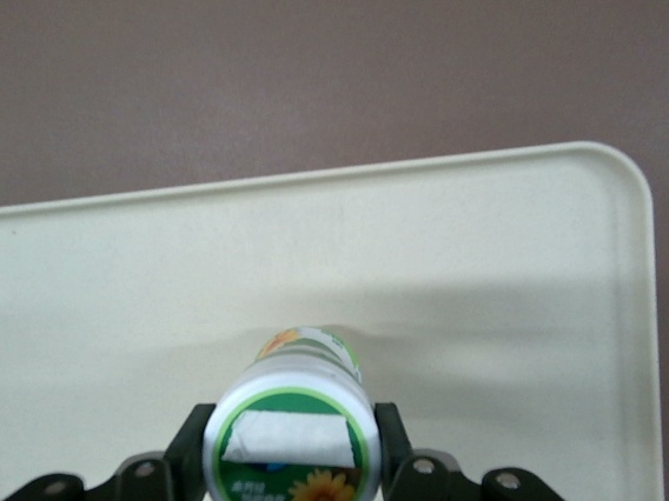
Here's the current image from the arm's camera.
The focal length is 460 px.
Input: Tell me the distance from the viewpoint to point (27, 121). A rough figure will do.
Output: 24 centimetres.
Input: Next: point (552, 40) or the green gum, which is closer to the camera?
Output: The green gum.
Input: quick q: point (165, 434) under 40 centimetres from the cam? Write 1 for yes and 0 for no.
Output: 1
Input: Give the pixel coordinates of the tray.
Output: (509, 286)
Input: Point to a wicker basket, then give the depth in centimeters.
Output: No wicker basket in view.
